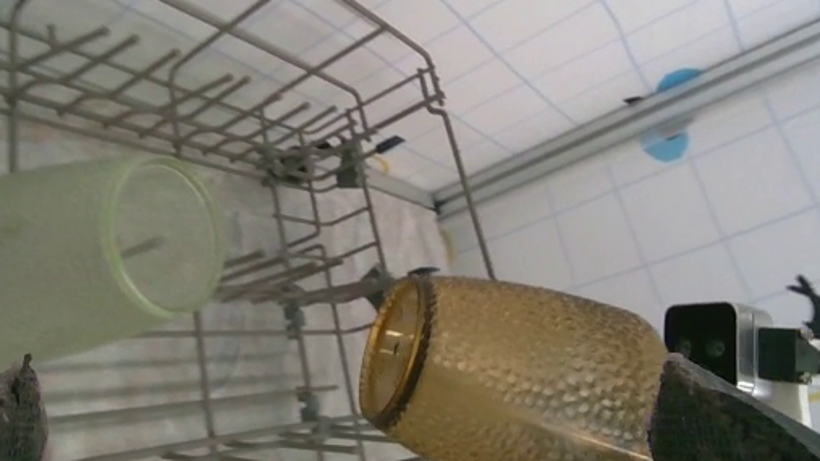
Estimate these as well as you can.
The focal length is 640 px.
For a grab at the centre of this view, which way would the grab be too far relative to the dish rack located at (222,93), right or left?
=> Right.
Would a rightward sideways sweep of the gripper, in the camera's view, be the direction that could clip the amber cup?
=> Yes.
